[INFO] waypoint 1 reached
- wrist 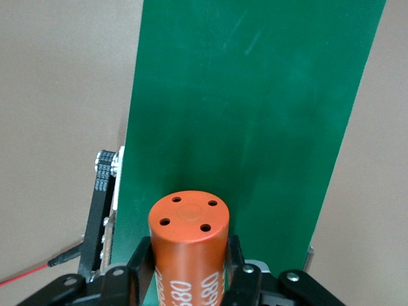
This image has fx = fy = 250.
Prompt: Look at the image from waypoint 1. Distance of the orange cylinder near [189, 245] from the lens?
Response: 11.5cm

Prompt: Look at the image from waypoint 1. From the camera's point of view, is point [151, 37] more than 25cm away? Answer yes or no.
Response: no

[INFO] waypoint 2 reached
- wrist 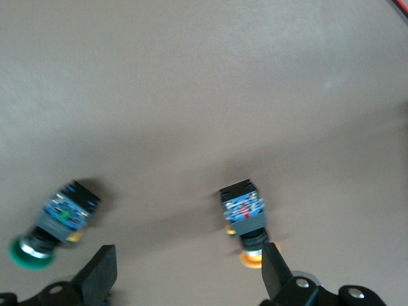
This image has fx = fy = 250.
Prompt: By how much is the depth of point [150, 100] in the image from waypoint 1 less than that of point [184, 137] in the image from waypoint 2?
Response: 6.9cm

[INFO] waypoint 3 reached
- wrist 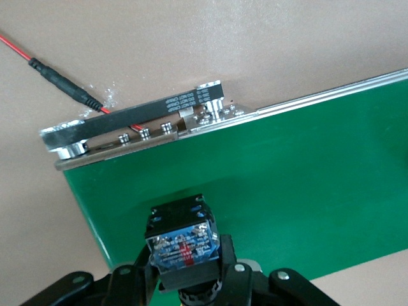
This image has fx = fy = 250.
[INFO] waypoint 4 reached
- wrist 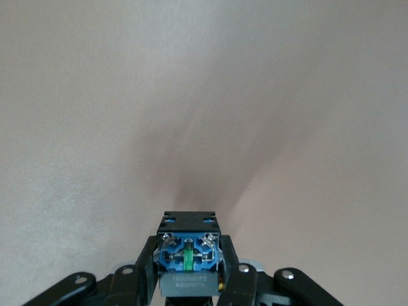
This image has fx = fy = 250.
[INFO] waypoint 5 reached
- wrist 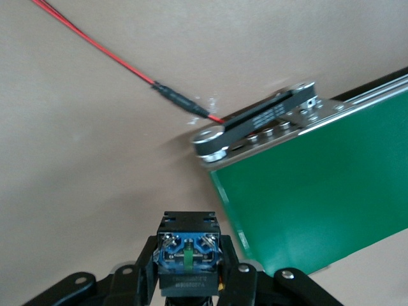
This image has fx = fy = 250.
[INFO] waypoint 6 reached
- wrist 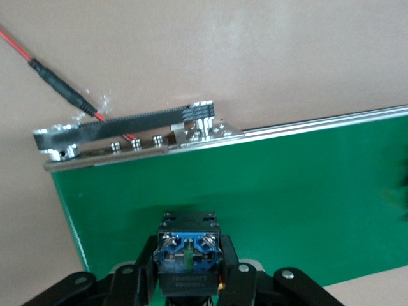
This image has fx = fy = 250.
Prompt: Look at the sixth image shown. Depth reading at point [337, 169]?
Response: 19.1cm

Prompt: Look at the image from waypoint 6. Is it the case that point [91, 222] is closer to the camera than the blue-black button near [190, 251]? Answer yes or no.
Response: no

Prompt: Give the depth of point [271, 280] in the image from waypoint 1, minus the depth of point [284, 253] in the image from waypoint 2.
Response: -15.8cm

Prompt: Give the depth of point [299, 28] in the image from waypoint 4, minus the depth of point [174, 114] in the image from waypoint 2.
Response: -3.2cm

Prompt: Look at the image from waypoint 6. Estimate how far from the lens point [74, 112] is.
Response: 21.1cm

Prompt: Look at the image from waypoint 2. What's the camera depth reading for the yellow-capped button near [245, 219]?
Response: 22.4cm

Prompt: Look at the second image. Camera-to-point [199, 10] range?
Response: 19.9cm

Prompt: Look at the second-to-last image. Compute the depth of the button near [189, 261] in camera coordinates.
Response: 12.9cm

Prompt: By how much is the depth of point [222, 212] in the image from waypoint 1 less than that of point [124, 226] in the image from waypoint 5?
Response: 13.7cm

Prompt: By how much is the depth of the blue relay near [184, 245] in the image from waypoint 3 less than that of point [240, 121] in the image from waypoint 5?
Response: 8.8cm

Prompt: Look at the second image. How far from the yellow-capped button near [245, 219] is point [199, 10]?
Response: 18.2cm

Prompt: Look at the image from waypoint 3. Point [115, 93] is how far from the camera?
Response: 20.8cm

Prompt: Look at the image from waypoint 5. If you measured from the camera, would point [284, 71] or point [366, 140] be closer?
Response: point [366, 140]

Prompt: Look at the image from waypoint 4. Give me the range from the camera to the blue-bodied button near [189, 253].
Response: 12.9cm

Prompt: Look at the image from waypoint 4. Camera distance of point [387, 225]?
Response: 24.0cm

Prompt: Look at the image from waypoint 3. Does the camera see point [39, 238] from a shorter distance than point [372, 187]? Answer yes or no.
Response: no

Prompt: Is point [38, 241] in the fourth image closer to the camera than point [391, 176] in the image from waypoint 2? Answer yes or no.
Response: yes

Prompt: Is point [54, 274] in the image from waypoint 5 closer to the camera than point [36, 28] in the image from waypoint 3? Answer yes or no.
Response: no

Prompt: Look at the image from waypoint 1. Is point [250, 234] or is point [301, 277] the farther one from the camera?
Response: point [250, 234]

